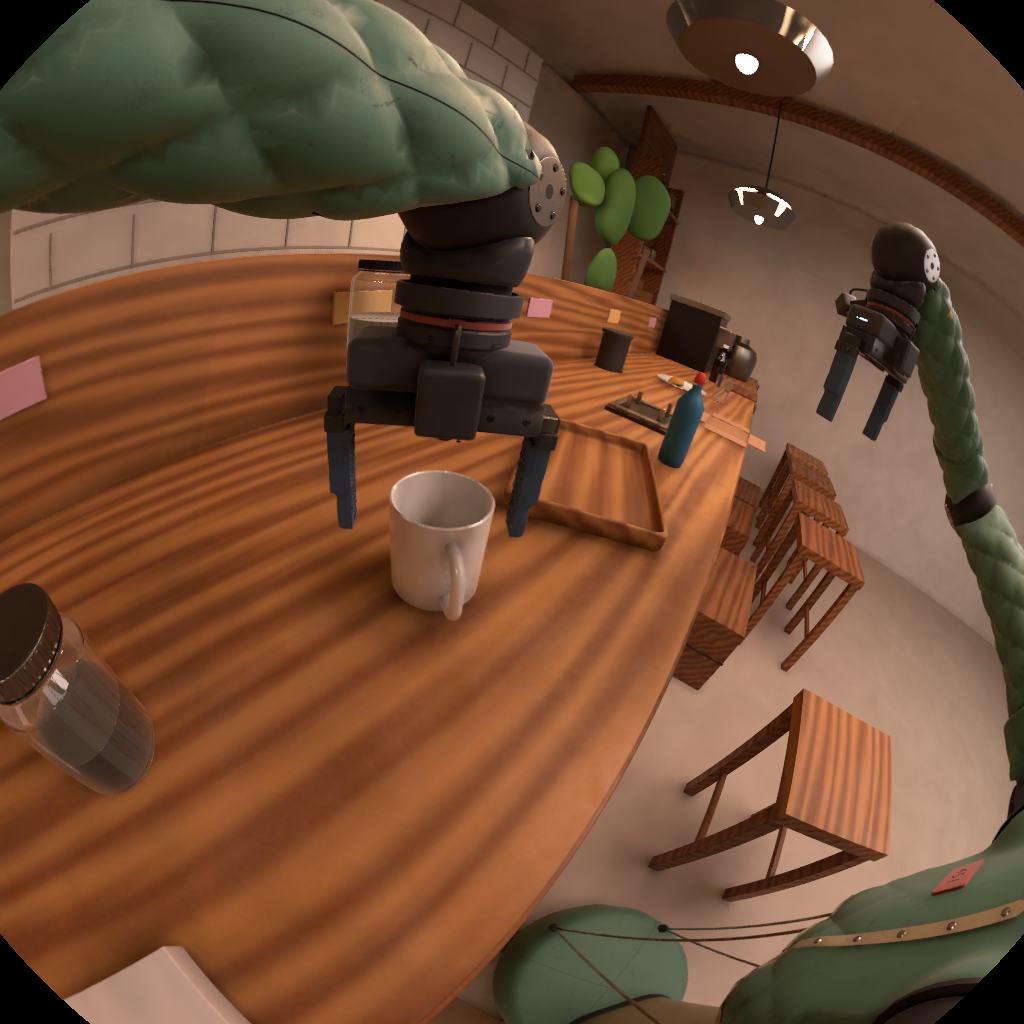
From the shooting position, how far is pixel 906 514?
2.70 metres

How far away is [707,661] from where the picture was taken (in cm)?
149.7

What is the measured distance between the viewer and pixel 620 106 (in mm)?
2042

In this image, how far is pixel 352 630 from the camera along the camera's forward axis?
31.9cm

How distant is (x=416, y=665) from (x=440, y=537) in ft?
0.36

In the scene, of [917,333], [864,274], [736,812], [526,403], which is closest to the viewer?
[526,403]

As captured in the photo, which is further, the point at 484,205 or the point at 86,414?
the point at 86,414

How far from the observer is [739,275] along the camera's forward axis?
297.4cm

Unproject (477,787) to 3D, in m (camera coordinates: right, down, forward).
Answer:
(-0.024, 0.190, 0.231)

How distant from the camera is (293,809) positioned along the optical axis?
0.602 feet

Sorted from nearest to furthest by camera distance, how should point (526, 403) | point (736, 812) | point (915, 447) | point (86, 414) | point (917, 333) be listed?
1. point (526, 403)
2. point (917, 333)
3. point (86, 414)
4. point (736, 812)
5. point (915, 447)

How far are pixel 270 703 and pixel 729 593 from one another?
1.77 m

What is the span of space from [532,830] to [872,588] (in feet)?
13.41

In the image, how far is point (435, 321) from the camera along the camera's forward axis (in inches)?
6.89

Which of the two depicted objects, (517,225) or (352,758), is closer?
(517,225)

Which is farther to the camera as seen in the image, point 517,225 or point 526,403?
point 526,403

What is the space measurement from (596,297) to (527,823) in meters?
1.55

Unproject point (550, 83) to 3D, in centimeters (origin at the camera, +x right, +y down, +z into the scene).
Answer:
(28.9, -321.3, 174.2)

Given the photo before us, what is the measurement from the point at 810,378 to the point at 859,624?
7.582 ft

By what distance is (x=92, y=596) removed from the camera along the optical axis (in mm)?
243

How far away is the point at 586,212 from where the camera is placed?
3.02 m

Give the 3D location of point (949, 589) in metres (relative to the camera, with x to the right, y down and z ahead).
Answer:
(4.919, 0.871, 2.475)

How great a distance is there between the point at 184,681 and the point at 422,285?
33.7cm
